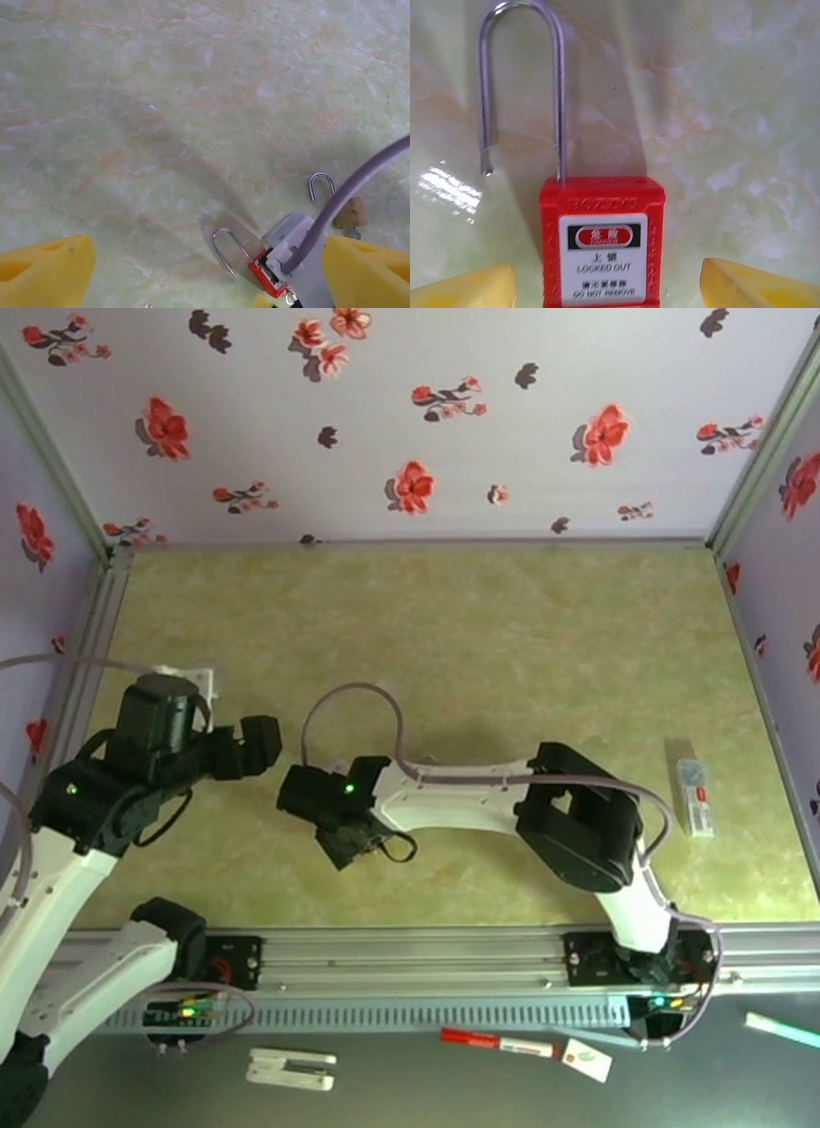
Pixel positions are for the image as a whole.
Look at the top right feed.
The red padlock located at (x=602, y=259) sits 1.2 cm from the gripper's fingertips.
